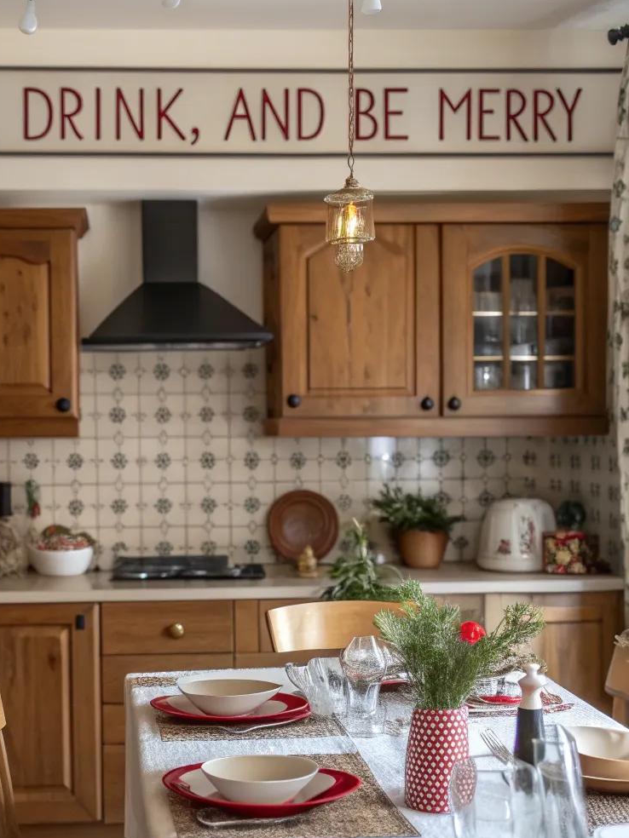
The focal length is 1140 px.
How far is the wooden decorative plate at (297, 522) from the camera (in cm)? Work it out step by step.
Opposite edges: (293, 490), (293, 565)
Real span ≈ 27.6 cm
Apparent span = 565 - 490 = 75 px
Distance from the camera = focal length × real span / apparent span = 1140 × 27.6 / 75 = 419.5 cm
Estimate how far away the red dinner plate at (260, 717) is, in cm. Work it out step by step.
Opposite edges: (156, 711), (310, 709)
Real span ≈ 30.1 cm
Apparent span = √((310 - 156)² + (711 - 709)²) = 154 px
Distance from the camera = focal length × real span / apparent span = 1140 × 30.1 / 154 = 222.8 cm
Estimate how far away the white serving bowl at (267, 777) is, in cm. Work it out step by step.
Opposite edges: (201, 771), (318, 771)
Real span ≈ 18.3 cm
Apparent span = 318 - 201 = 117 px
Distance from the camera = focal length × real span / apparent span = 1140 × 18.3 / 117 = 178.3 cm
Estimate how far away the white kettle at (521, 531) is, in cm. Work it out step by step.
Opposite edges: (480, 528), (556, 528)
Real span ≈ 26.0 cm
Apparent span = 556 - 480 = 76 px
Distance from the camera = focal length × real span / apparent span = 1140 × 26.0 / 76 = 390.0 cm
